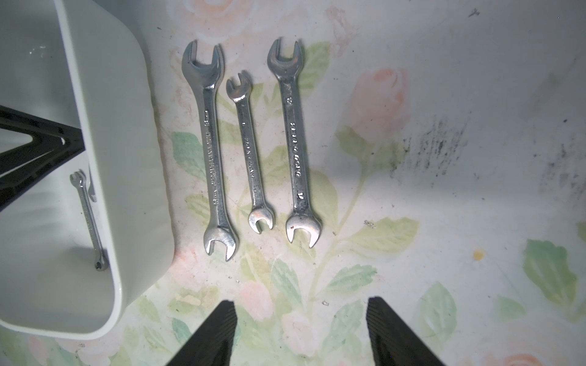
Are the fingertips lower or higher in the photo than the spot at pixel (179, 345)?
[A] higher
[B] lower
A

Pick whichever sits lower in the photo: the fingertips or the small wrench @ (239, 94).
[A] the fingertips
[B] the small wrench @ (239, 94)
A

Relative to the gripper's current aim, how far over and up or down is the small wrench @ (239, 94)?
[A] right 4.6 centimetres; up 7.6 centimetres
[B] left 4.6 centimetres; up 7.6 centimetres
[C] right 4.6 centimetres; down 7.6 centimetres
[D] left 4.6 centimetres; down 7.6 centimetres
B

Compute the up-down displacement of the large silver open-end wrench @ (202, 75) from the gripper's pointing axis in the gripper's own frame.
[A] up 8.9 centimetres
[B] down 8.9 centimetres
A

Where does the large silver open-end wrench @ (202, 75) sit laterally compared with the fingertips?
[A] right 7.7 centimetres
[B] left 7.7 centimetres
B

